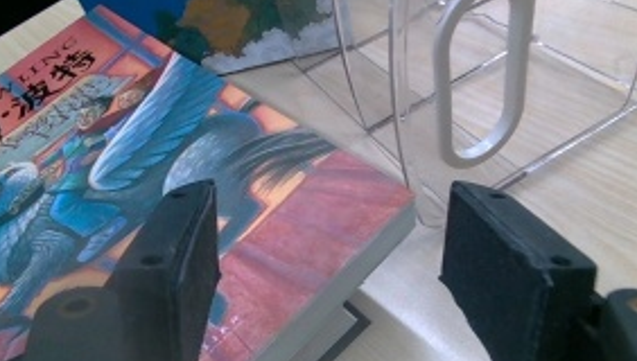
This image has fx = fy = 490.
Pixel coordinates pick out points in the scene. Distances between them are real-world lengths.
The direct distance between the spot at pixel (39,298) and the spot at pixel (561,267) works out to 17.0 centimetres.
In camera coordinates, the spot at pixel (25,235) has a depth of 19.2 centimetres.
The spot at pixel (520,278) is at a depth of 7.7 centimetres.
From the viewpoint of this photo, the spot at pixel (615,53) is 29.0 centimetres away.
From where the picture was taken, the spot at pixel (39,298) is about 17.0 centimetres away.
